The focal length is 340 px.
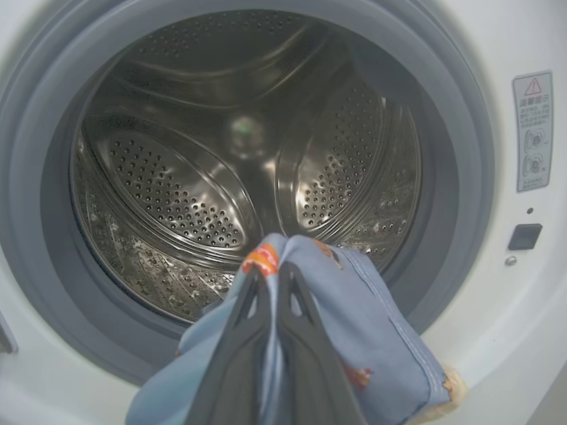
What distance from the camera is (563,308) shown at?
277 millimetres

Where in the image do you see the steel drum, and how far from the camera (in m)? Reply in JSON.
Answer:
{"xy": [230, 164], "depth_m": 0.544}

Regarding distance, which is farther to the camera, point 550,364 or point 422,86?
point 550,364

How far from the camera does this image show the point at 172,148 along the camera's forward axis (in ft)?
1.690

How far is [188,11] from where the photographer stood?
0.515ft

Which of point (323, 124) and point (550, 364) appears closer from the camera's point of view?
point (550, 364)

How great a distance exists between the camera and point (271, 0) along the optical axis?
0.160m

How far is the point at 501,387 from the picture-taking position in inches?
12.41

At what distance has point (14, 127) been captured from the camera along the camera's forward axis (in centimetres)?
16.9

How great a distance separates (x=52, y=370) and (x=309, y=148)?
17.51 inches

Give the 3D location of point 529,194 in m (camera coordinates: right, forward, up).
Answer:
(0.178, 0.242, 0.013)

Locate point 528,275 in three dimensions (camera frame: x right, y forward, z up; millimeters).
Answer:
(203, 277, -52)

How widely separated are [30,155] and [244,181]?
1.309 ft

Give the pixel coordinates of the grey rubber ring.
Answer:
(29, 198)

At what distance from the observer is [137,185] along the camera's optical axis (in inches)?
21.49

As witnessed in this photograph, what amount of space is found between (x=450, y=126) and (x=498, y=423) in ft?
1.087

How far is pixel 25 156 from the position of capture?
6.92 inches

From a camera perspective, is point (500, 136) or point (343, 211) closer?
point (500, 136)

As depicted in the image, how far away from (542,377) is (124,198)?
1.948ft
